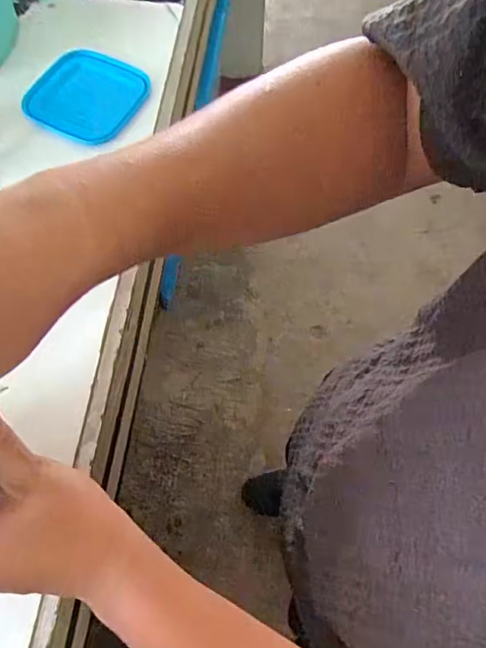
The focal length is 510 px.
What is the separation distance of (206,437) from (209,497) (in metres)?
0.15

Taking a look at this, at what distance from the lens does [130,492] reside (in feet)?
4.08

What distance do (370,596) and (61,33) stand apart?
0.59 meters

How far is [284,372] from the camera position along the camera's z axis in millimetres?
1462

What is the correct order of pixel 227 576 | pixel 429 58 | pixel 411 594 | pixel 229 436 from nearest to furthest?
pixel 429 58, pixel 411 594, pixel 227 576, pixel 229 436

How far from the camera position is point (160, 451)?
1.30m

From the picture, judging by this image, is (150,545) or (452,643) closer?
(452,643)

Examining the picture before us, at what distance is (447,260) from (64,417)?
1329 mm

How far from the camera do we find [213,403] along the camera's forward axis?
139.2 cm

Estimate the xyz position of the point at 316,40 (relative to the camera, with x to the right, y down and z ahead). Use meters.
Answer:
(0.317, -1.228, 2.244)

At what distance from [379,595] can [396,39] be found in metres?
0.28

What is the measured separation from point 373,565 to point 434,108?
239 millimetres

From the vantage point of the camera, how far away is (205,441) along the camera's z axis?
4.426ft

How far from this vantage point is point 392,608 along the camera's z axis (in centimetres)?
26.4

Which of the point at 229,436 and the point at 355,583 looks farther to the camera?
the point at 229,436

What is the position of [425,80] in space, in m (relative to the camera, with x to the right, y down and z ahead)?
(0.082, -0.109, 0.232)

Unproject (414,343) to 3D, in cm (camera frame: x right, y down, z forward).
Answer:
(11.7, 1.4, 34.8)

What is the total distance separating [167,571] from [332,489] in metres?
0.11

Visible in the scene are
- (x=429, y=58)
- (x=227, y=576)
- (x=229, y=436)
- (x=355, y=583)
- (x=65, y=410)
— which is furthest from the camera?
(x=229, y=436)

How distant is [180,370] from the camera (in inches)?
54.50

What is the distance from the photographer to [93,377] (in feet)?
1.20

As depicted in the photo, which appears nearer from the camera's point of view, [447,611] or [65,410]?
[447,611]

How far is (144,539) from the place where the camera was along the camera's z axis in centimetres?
28.0
